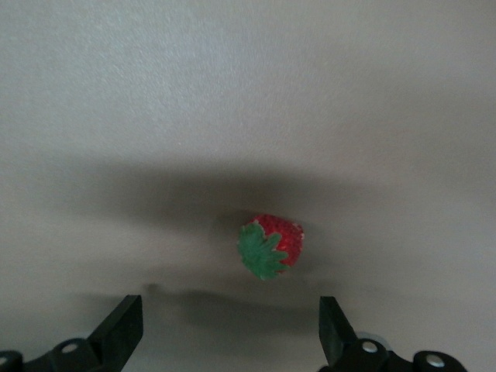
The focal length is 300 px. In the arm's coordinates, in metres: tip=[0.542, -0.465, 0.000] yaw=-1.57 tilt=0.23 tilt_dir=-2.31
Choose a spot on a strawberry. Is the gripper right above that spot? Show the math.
Strawberry: pixel (271, 245)
Spot straight below the gripper: (230, 294)
Error right in the picture: about 0.020 m
Error up in the picture: about 0.038 m
Picture right, in the arm's axes = (cos(yaw), sin(yaw)) = (cos(-1.57), sin(-1.57)) = (0.001, -1.000)
Picture up, in the arm's axes = (-sin(yaw), cos(yaw)) = (1.000, 0.001)
Move = error right * picture right + error up * picture up = 0.020 * (0.001, -1.000) + 0.038 * (1.000, 0.001) = (0.038, -0.020) m
New position = tip + move = (0.542, -0.465) + (0.038, -0.020) = (0.580, -0.485) m
Distance to move = sqrt(0.038^2 + (-0.020)^2) = 0.043 m
Lined up (within 0.02 m)? 0.043 >= 0.02, so no
